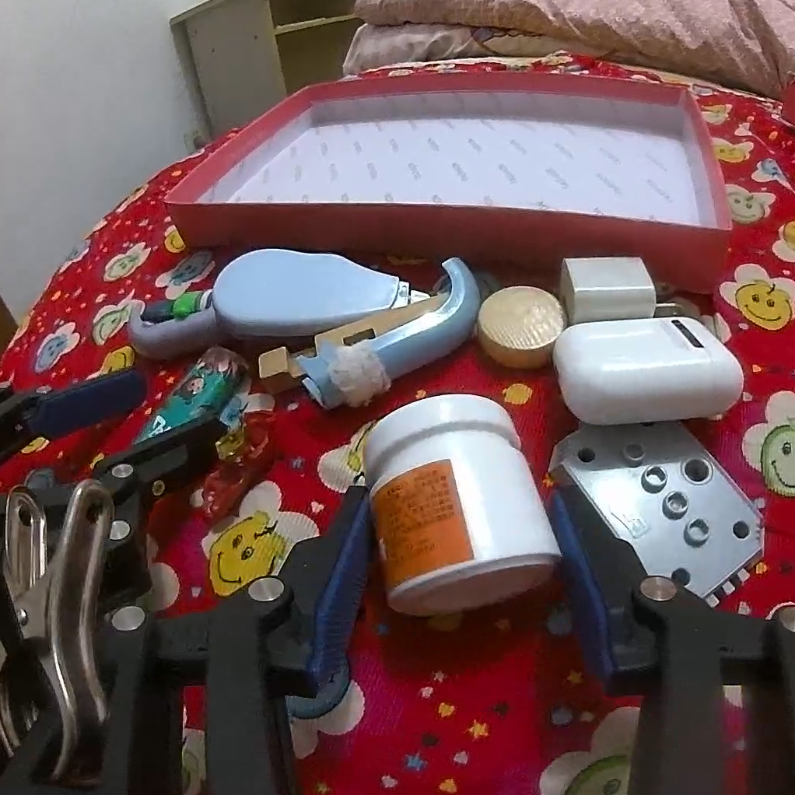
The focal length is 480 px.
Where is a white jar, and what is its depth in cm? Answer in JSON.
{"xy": [463, 528], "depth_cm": 9.1}
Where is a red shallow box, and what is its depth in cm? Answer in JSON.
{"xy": [527, 170], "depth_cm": 24.2}
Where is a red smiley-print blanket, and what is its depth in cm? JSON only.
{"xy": [467, 739], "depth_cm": 9.1}
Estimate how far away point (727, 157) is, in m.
0.25
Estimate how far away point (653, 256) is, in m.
0.17
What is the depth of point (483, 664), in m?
0.10
